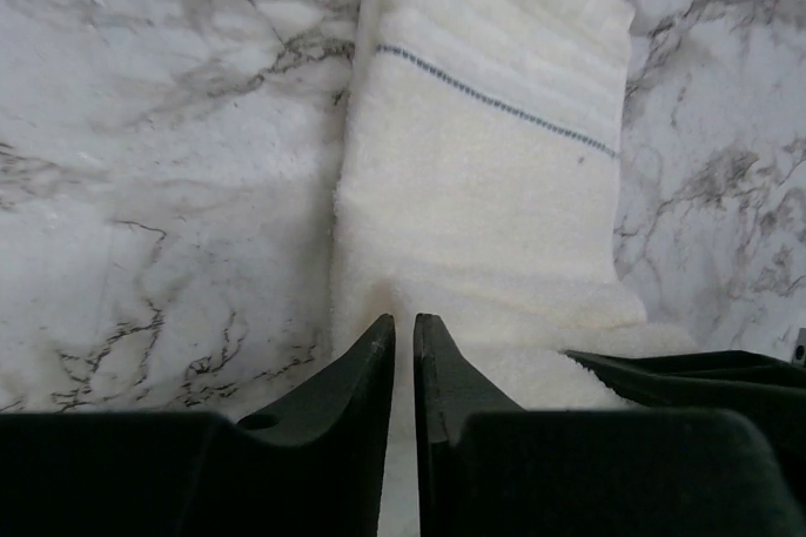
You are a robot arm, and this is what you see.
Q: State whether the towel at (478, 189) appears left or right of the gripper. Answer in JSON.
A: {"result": "right"}
